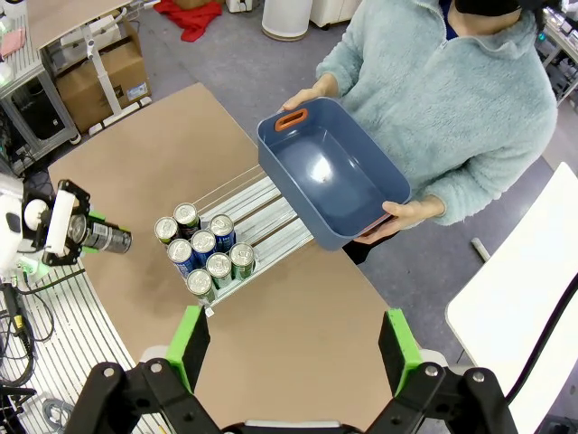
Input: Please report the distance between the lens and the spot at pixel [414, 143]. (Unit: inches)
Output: 25.0
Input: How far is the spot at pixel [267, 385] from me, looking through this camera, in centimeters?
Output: 68.9
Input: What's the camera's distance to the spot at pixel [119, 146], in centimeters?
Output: 88.8
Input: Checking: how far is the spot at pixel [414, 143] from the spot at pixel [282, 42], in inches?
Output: 88.9
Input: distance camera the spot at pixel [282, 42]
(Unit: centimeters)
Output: 243.0
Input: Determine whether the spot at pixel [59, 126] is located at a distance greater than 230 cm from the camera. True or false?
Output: false
